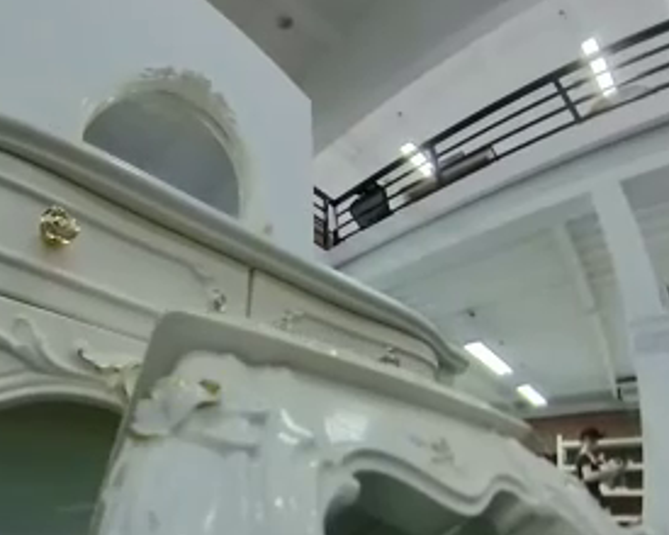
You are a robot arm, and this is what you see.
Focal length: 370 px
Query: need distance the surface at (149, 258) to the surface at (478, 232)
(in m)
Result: It comes to 2.935 meters.
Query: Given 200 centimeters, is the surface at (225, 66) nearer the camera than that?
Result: yes
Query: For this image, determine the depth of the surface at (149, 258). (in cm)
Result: Its depth is about 30.5 centimeters.
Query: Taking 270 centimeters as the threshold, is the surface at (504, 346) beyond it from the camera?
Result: yes
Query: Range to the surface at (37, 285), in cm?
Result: Close to 21.0 centimeters.
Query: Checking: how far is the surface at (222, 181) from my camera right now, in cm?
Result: The surface at (222, 181) sits about 109.4 centimeters away.
